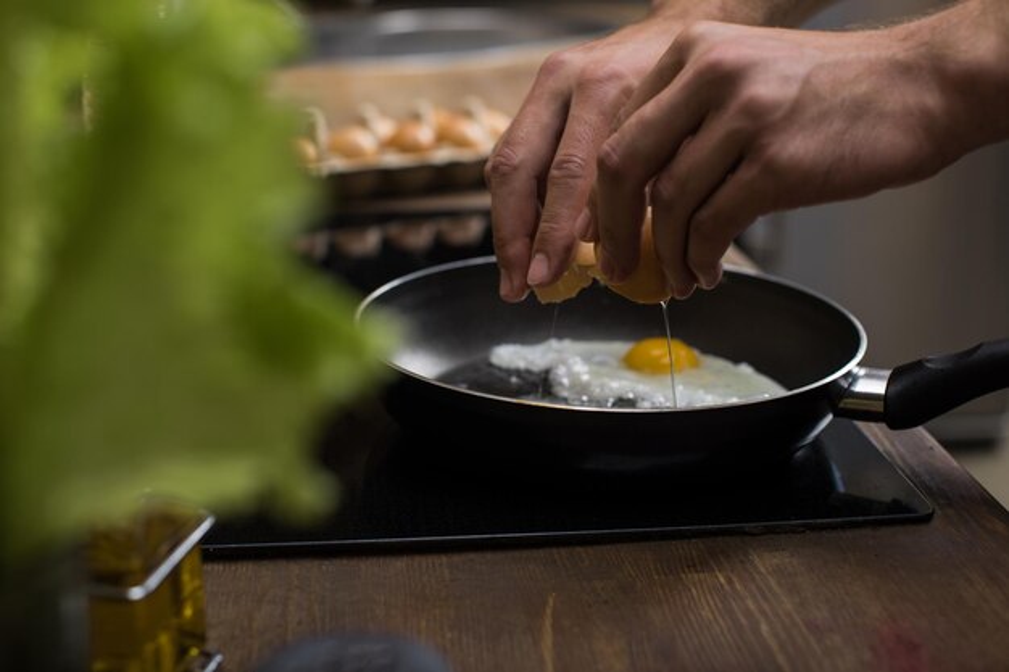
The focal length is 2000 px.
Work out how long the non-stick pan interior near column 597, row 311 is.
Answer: It measures roughly 27.0cm.
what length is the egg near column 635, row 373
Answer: Probably 15.1cm.
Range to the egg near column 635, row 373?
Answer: Around 102.2cm.
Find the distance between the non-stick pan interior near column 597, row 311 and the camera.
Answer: 112.0cm.
